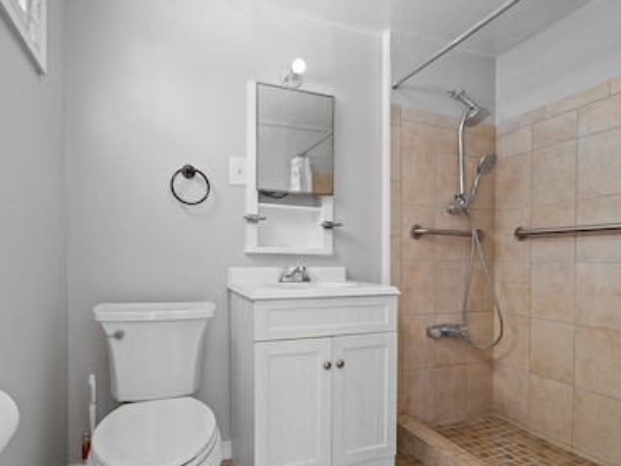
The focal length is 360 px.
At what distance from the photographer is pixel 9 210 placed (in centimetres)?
94

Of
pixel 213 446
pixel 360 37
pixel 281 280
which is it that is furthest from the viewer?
pixel 360 37

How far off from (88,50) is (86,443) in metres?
1.57

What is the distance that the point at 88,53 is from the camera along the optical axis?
154 centimetres

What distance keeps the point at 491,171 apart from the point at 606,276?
81 cm

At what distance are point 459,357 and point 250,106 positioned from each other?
5.83 feet

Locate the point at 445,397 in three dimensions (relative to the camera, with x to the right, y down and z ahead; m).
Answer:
(0.74, 0.93, 2.01)

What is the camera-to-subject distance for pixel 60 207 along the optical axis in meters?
1.40

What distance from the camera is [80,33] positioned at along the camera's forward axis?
1.53 metres

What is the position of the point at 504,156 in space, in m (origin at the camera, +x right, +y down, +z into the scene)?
(1.11, -0.43, 2.18)

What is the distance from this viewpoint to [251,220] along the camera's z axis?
1732mm

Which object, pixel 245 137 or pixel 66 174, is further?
pixel 245 137

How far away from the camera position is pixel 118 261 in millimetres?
1529

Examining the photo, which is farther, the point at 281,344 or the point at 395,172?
the point at 395,172

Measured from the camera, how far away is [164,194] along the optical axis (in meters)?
1.61

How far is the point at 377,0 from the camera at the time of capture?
1850 millimetres

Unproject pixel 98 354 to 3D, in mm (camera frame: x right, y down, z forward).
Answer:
(-916, 525, 1474)

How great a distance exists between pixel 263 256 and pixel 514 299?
144 cm

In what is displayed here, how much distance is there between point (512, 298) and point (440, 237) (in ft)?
1.79

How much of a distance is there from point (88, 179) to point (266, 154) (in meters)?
0.79

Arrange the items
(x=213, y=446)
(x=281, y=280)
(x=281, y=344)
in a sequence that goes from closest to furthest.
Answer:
1. (x=213, y=446)
2. (x=281, y=344)
3. (x=281, y=280)

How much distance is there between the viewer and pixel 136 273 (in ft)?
5.08

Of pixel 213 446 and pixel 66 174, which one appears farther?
pixel 66 174
